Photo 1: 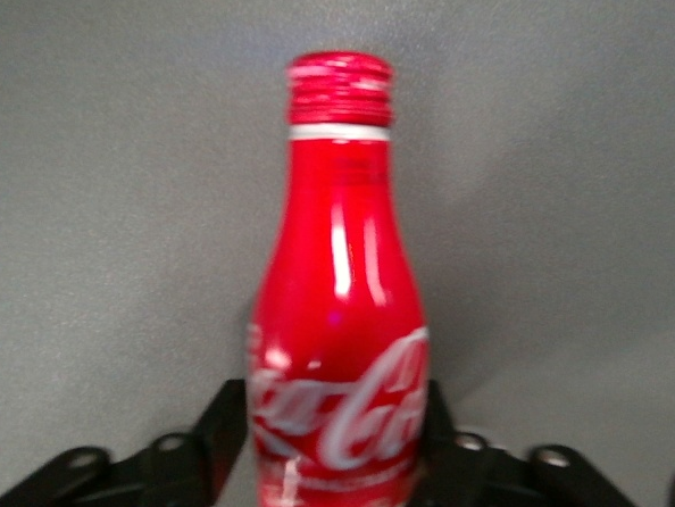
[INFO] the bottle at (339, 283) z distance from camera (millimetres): 117
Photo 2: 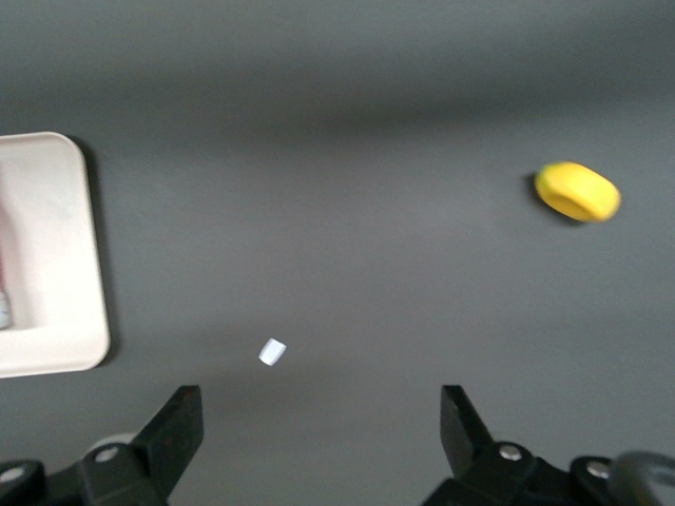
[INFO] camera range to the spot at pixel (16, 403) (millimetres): 466
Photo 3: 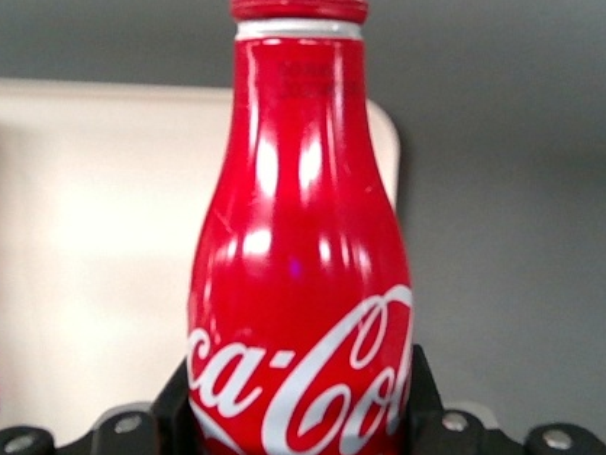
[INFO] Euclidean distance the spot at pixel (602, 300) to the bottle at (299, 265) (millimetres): 279
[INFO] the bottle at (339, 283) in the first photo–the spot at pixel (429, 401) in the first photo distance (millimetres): 47
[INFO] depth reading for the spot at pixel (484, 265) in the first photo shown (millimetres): 150
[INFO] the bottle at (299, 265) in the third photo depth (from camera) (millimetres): 104
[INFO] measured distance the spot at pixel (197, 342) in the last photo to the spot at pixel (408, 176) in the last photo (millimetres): 248
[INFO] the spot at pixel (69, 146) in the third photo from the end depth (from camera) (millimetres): 143
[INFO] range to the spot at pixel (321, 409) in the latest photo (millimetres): 109
